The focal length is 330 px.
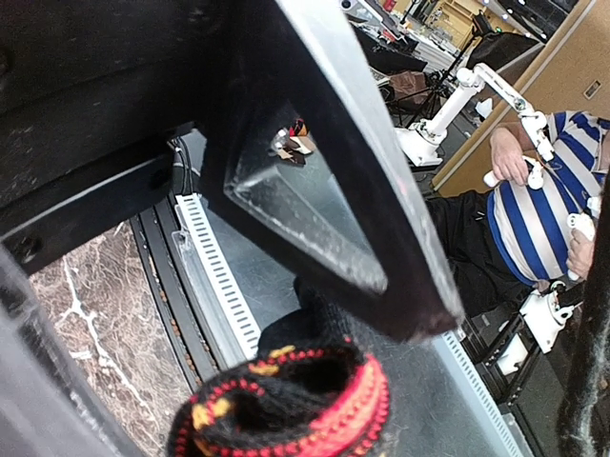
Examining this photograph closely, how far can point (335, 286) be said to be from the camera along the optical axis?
7.2cm

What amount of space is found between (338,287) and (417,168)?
3.088ft

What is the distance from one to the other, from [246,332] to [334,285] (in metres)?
0.41

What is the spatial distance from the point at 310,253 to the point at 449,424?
589mm

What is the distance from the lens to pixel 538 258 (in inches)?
29.26

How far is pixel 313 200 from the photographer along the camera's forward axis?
26.33 inches

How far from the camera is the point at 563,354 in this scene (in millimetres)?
1824

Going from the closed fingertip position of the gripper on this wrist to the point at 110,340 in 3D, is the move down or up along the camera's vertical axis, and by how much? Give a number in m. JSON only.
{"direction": "down", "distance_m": 0.090}

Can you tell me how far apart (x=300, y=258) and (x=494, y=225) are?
98.9cm

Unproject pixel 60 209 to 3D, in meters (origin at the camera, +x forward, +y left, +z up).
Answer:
(0.062, 0.055, 0.005)

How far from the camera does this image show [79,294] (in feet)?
1.24

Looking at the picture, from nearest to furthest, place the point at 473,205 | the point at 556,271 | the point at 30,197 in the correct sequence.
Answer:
the point at 30,197 < the point at 556,271 < the point at 473,205

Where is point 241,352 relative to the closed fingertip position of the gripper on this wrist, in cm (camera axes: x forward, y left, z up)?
(33.5, 7.9, -11.6)

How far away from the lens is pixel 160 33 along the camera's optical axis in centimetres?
5.0

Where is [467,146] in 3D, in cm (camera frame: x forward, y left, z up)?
(212.1, -124.6, 61.3)

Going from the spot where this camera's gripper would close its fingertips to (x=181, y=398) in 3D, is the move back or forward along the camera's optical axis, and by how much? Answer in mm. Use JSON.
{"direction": "forward", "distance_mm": 268}

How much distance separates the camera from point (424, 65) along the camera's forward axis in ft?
10.51

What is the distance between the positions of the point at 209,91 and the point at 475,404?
2.264ft

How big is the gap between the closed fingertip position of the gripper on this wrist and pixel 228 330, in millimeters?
371

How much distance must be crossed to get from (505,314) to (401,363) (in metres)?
0.48

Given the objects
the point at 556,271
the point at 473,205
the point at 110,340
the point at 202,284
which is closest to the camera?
the point at 110,340

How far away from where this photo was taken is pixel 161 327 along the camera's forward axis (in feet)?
1.33

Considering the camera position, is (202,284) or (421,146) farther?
(421,146)

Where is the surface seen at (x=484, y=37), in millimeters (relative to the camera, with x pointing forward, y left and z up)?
(1950, -1458, 1496)

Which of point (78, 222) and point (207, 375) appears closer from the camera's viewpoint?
point (78, 222)

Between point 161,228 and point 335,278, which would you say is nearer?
point 335,278

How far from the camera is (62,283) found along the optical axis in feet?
1.22
